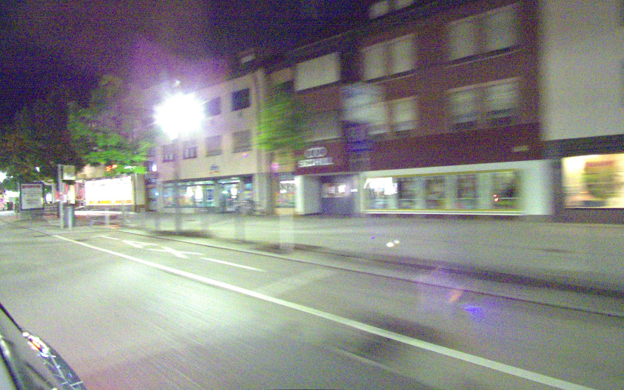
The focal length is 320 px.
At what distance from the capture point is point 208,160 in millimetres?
23707

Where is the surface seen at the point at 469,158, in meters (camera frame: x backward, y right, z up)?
(-13.95, 6.98, 1.49)

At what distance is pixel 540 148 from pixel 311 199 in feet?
38.3

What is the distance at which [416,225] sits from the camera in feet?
44.0

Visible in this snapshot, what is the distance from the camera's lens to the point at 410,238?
10.3 metres

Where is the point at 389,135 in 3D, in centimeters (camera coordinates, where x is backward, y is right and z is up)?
(-1588, 405, 278)

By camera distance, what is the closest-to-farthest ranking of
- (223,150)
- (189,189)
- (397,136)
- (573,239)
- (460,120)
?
(573,239) → (460,120) → (397,136) → (223,150) → (189,189)

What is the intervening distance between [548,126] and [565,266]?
858cm

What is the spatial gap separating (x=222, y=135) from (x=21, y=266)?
644 inches

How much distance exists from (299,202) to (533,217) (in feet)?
37.2

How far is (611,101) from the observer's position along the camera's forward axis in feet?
37.5

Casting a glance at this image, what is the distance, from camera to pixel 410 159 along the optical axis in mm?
15337

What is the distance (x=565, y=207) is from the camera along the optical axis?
1223cm

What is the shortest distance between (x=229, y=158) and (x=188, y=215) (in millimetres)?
5348

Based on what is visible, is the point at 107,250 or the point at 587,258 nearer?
the point at 587,258

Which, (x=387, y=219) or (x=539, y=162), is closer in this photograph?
(x=539, y=162)

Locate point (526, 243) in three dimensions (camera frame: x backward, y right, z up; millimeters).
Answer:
(-8841, 5989, -1311)

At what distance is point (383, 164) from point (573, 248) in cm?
897

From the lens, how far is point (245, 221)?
1820 centimetres

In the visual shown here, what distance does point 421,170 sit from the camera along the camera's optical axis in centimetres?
1515

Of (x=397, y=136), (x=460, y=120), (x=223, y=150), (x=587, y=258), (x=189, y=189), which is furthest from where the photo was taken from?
(x=189, y=189)

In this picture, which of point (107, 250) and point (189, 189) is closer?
point (107, 250)

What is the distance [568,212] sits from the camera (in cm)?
1216
